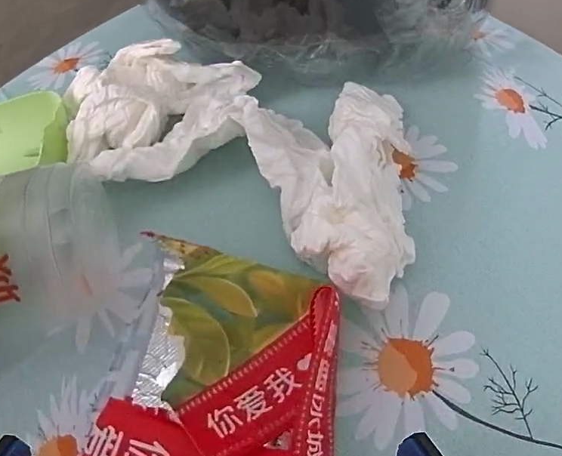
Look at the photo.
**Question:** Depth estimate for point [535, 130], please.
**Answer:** 226 mm

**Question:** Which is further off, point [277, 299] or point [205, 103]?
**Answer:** point [205, 103]

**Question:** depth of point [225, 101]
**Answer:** 231 mm

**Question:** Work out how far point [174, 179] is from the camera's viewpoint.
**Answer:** 219 mm

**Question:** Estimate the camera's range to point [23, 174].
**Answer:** 147 mm

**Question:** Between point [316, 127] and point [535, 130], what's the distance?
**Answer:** 123 mm

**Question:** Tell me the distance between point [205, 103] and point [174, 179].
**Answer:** 43 mm

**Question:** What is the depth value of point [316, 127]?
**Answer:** 233 mm

